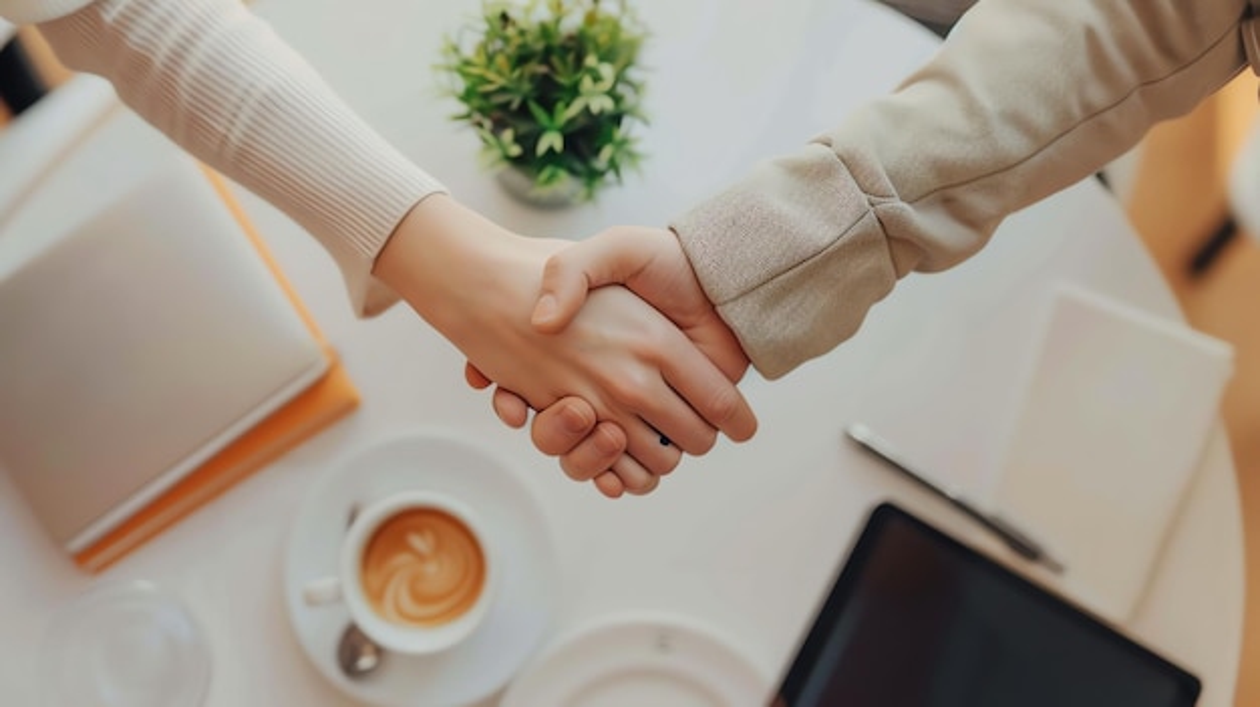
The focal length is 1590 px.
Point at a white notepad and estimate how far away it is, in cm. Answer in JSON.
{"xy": [1108, 440], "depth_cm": 101.4}
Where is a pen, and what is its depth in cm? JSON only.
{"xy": [957, 500], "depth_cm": 98.6}
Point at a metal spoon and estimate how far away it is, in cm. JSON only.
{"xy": [357, 641], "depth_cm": 94.7}
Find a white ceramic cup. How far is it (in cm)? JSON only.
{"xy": [359, 597], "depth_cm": 92.5}
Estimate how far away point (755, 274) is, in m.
0.918
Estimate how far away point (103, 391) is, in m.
0.953
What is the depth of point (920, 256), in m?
0.948
